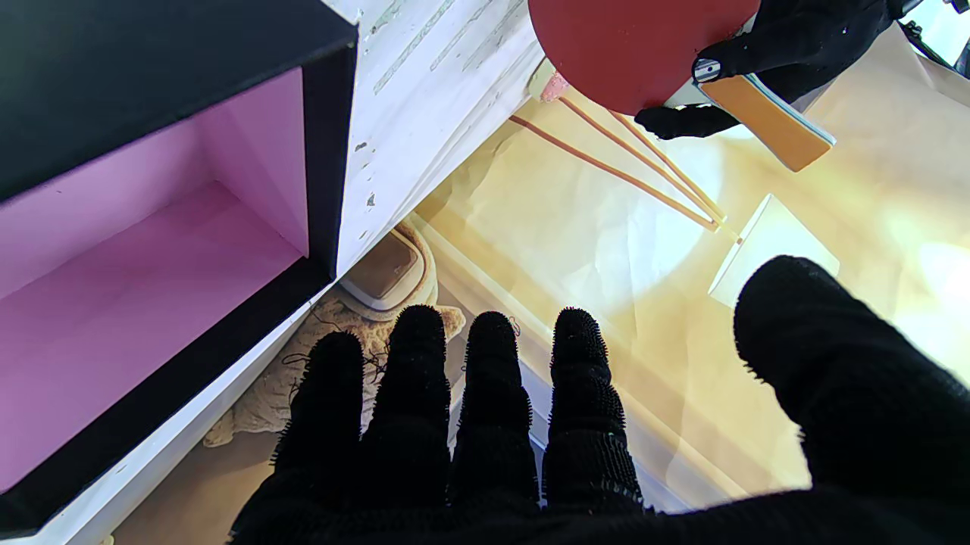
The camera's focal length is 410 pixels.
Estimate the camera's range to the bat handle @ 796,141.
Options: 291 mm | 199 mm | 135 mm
291 mm
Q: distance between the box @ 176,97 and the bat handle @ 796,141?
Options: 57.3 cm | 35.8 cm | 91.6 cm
35.8 cm
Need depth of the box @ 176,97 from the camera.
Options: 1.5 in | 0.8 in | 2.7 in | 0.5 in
2.7 in
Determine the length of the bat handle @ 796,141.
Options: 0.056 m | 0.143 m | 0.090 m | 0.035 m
0.090 m
